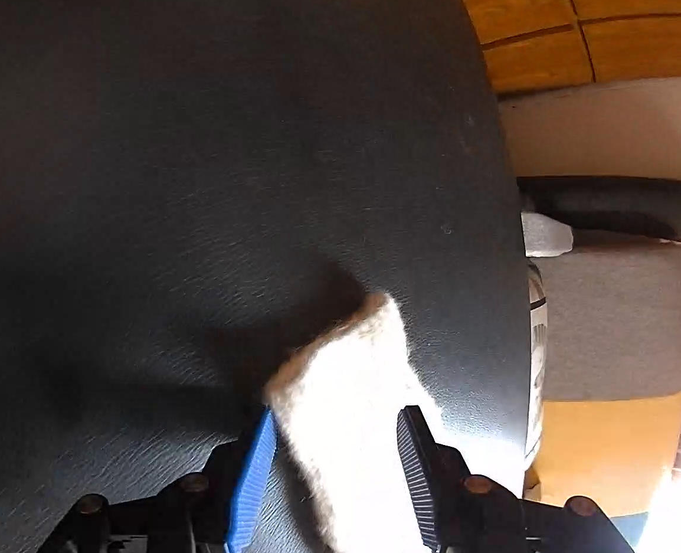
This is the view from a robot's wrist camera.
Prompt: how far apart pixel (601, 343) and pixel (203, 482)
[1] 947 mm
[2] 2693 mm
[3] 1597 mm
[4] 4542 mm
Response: 1

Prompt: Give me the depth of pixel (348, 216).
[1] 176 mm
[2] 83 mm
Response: 1

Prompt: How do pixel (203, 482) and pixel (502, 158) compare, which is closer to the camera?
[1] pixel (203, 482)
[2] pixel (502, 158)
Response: 1

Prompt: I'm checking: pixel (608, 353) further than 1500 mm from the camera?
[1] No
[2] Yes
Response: 1

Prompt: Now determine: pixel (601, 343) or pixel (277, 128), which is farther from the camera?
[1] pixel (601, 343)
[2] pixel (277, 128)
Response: 1

